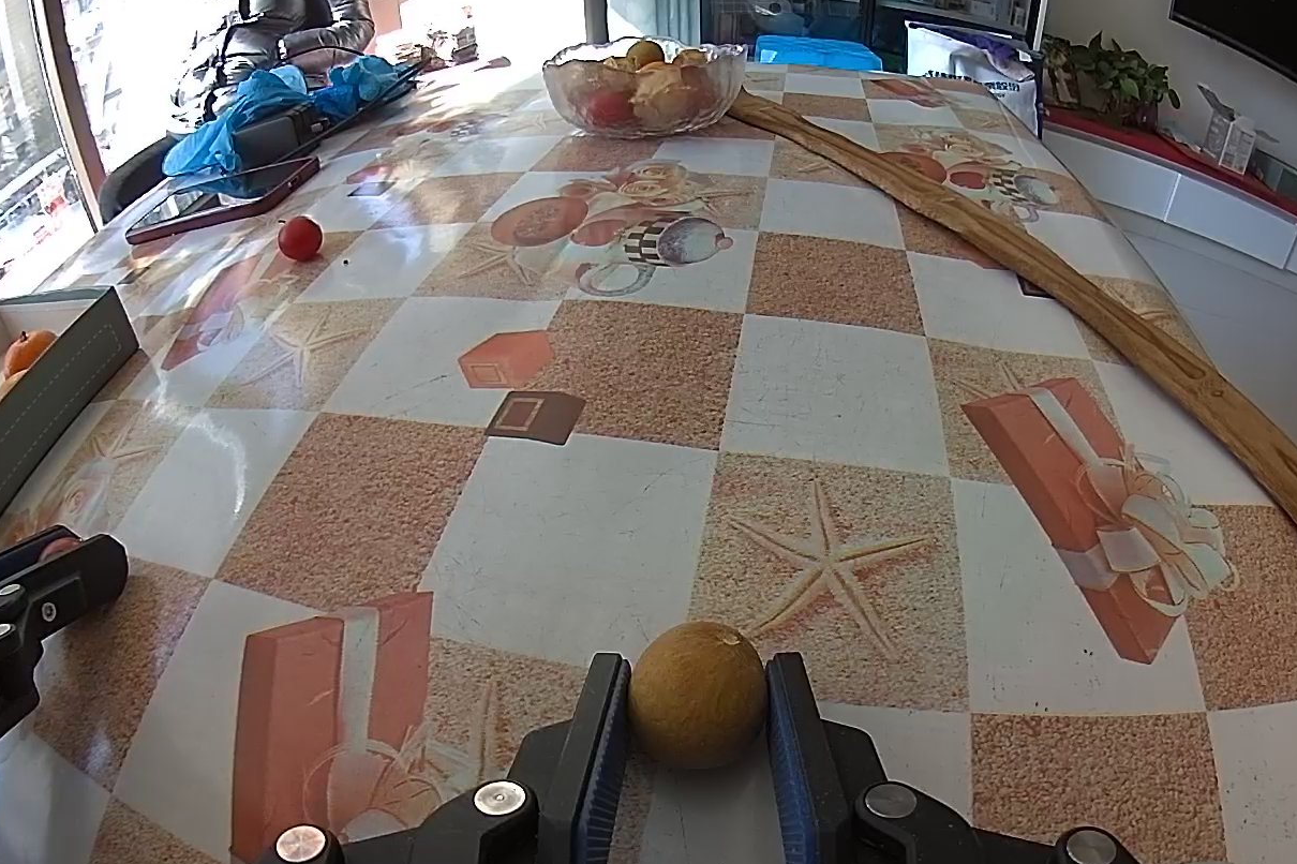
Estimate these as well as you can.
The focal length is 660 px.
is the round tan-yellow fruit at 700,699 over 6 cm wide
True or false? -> False.
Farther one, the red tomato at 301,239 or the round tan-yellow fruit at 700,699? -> The red tomato.
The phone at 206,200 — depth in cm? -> 33.5 cm.
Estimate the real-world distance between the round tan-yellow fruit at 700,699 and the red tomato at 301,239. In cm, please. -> 28.2 cm.
